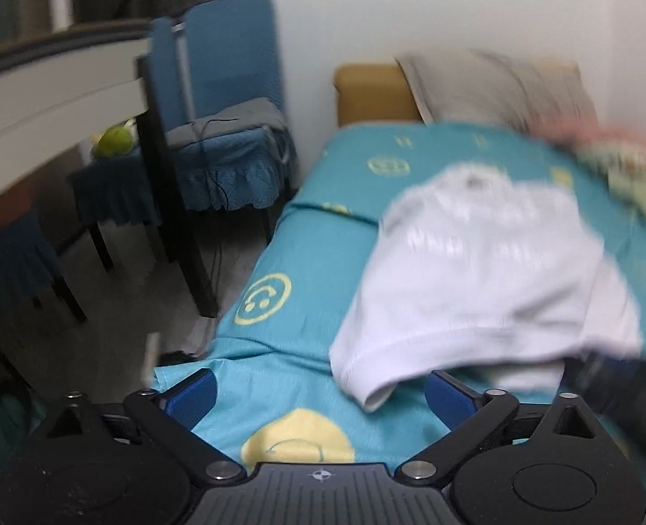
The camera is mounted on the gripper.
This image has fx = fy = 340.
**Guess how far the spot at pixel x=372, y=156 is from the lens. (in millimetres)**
Approx. 681 millimetres.

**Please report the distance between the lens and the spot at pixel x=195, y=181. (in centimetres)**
Approx. 92.2 centimetres.

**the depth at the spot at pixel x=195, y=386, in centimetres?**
Approx. 11.3 centimetres.

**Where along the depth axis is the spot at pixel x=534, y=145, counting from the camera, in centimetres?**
Approx. 80.3 centimetres.

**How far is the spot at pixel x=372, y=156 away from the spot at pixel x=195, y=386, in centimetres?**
Approx. 64.7 centimetres.

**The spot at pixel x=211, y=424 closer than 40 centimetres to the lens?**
Yes.

